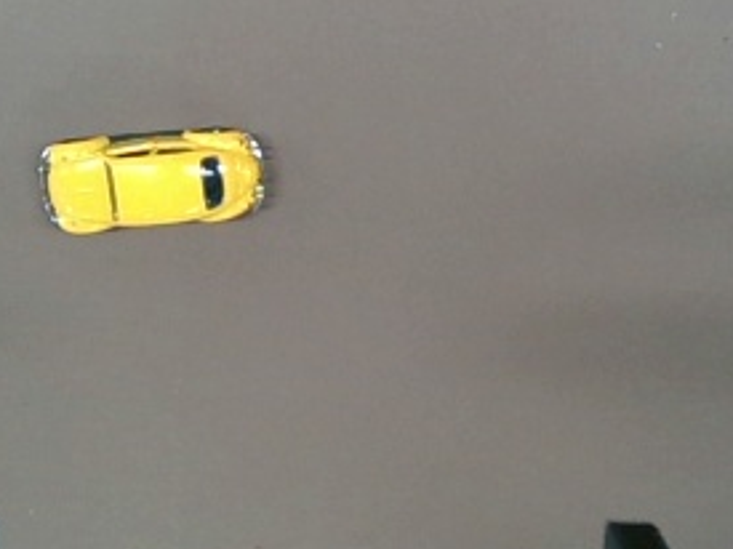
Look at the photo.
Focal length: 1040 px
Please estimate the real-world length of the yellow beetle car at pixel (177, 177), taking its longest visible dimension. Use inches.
4.3 in
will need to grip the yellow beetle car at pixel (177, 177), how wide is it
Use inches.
1.7 in
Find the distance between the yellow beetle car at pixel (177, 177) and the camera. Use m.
0.496 m
